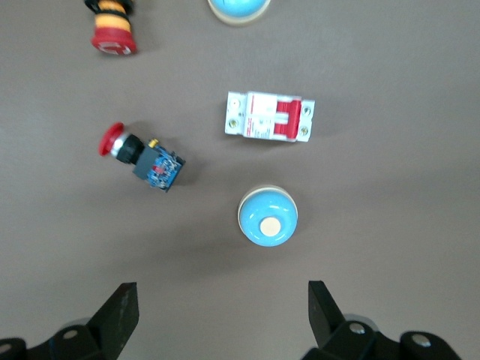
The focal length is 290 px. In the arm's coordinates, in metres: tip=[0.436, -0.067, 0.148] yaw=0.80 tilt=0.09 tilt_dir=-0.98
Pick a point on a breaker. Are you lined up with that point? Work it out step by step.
Breaker: at (269, 117)
Where the gripper would land: (232, 206)
Gap right in the image ≈ 0.033 m
Gap up in the image ≈ 0.095 m
Image right, in the arm's axes = (cos(yaw), sin(yaw)) = (cos(0.80), sin(0.80)) = (0.697, 0.717)
Image up, in the arm's axes = (-sin(yaw), cos(yaw)) = (-0.717, 0.697)
Move = gap right * image right + gap up * image up = 0.033 * (0.697, 0.717) + 0.095 * (-0.717, 0.697) = (-0.045, 0.090) m
Goal = tip + move = (0.436, -0.067) + (-0.045, 0.090) = (0.391, 0.023) m
Distance to move = sqrt((-0.045)^2 + 0.090^2) = 0.101 m
Lined up (within 0.02 m)? 0.101 >= 0.02, so no
